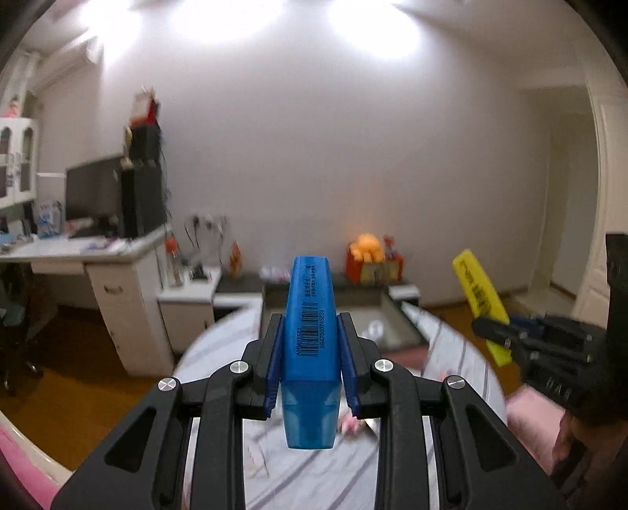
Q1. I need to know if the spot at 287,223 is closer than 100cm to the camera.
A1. no

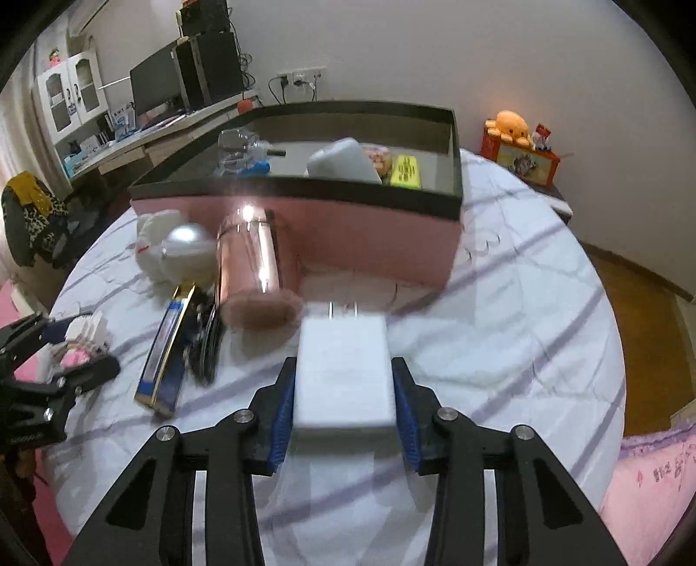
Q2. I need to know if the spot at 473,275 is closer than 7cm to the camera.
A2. no

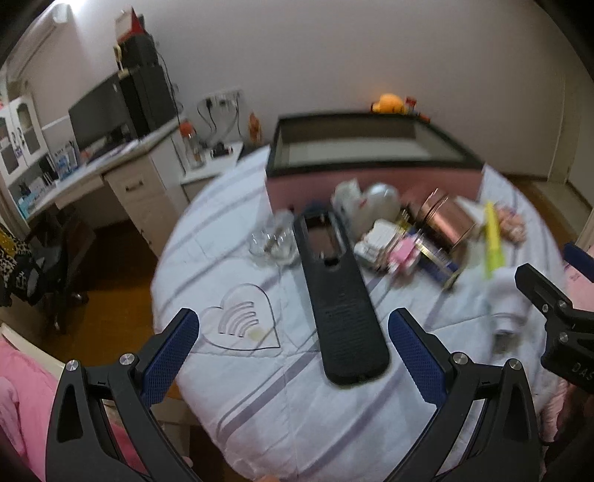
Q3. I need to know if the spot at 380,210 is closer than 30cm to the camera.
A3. yes

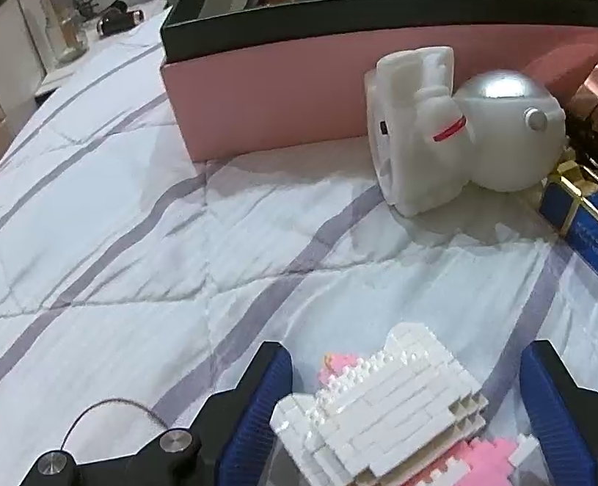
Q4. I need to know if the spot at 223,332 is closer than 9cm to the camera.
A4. no

